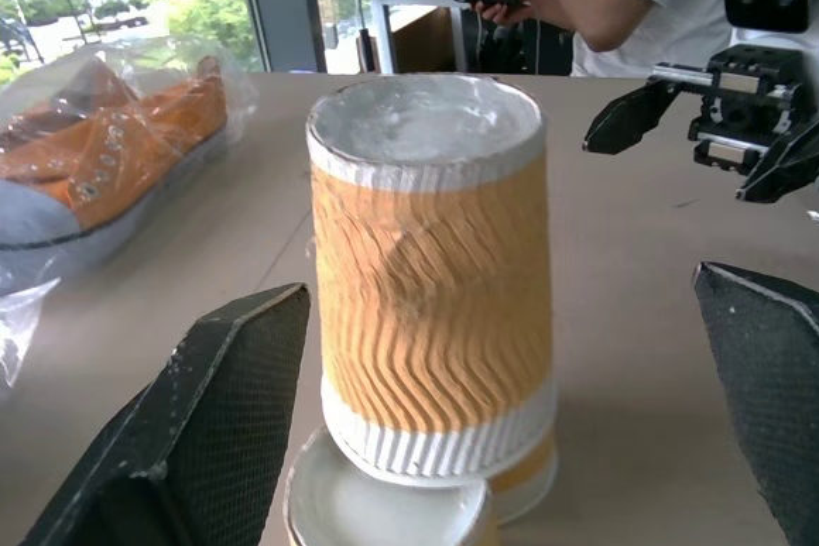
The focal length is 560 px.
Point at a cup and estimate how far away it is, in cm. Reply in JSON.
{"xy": [431, 209], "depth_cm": 12.1}
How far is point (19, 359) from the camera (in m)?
0.259
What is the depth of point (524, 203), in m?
0.132
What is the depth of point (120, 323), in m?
0.324
